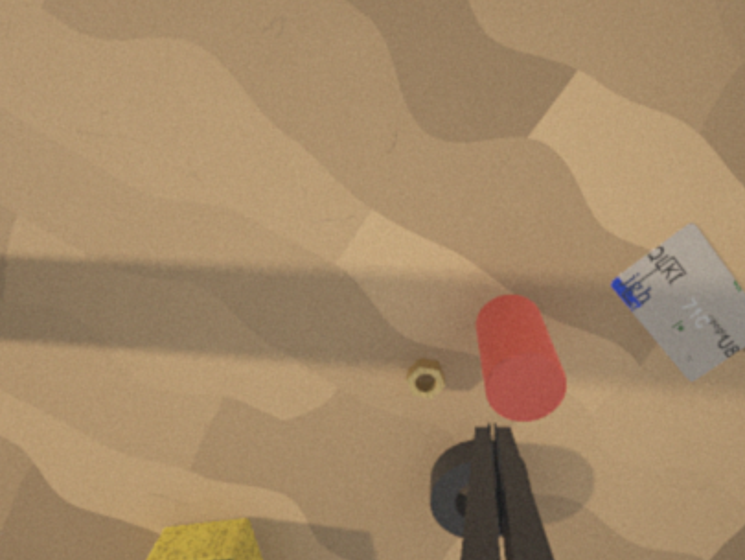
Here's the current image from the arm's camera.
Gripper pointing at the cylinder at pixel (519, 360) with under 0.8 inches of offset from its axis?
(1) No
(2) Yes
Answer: (1) No
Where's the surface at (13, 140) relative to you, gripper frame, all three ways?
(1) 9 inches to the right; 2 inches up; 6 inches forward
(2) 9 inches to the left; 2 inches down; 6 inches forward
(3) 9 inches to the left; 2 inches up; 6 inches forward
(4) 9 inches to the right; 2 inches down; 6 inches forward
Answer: (3) 9 inches to the left; 2 inches up; 6 inches forward
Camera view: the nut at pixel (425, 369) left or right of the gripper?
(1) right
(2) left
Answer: (2) left
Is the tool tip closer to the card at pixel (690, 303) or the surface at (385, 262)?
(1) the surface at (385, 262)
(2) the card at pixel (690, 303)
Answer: (1) the surface at (385, 262)
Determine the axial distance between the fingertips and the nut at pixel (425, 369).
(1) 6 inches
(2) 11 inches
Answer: (1) 6 inches
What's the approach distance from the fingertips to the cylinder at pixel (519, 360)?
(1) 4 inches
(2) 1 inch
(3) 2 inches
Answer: (1) 4 inches
